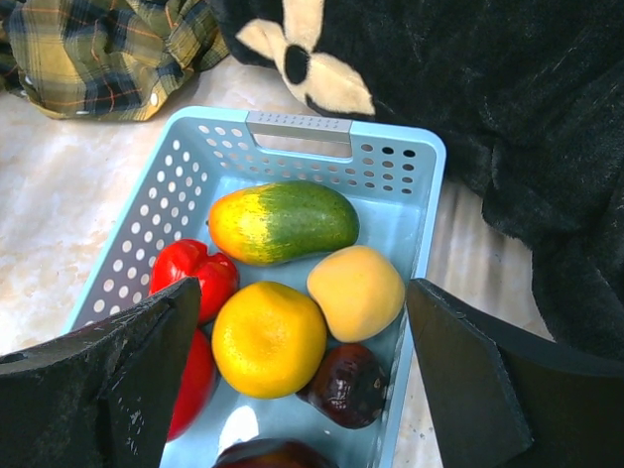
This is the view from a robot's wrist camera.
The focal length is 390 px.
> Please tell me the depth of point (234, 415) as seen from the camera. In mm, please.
280 mm
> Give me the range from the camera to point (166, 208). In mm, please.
309 mm
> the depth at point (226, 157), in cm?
33.6 cm
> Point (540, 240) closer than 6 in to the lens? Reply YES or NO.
NO
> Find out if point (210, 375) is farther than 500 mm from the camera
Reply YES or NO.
NO
